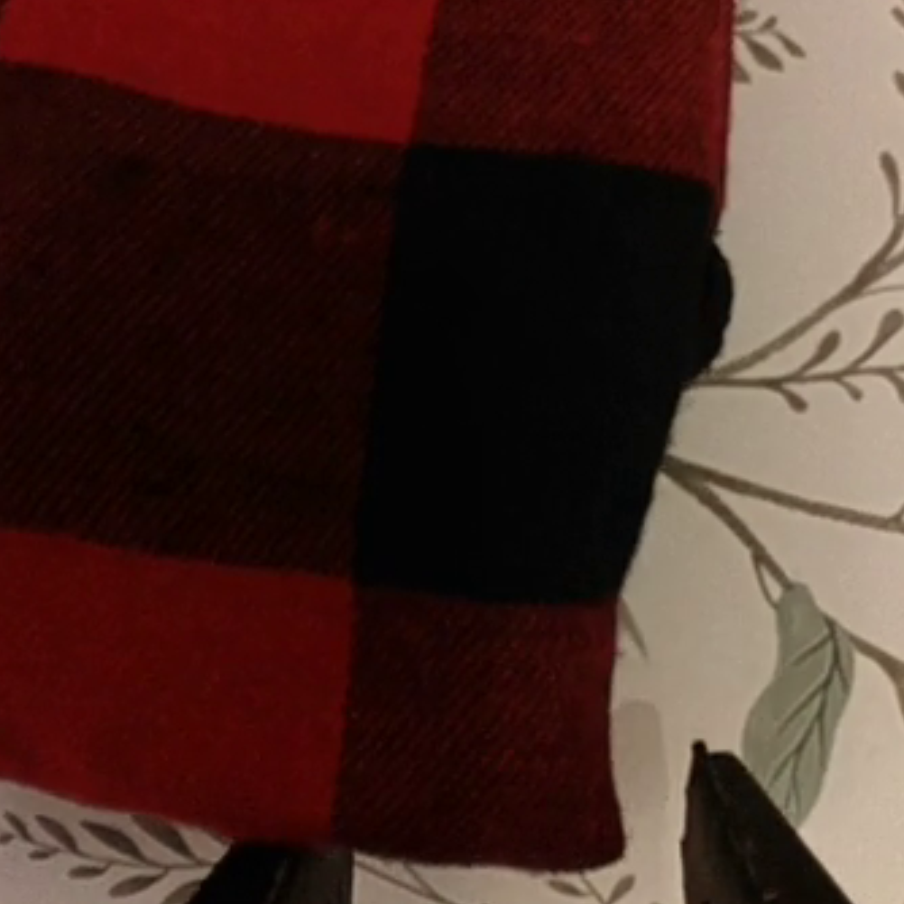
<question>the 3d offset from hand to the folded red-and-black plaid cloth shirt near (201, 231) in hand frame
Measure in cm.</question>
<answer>left: 2.6 centimetres, up: 6.3 centimetres, forward: 0.6 centimetres</answer>
